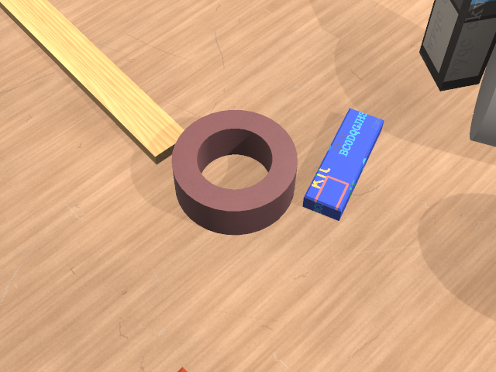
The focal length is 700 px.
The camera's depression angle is 56 degrees.
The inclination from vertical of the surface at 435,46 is 0 degrees.
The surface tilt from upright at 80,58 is 90 degrees.
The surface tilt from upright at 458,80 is 0 degrees.
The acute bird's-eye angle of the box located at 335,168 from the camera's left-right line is 65 degrees.
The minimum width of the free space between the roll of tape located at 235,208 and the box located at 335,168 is 0.005 meters.
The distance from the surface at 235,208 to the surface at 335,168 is 0.052 meters.
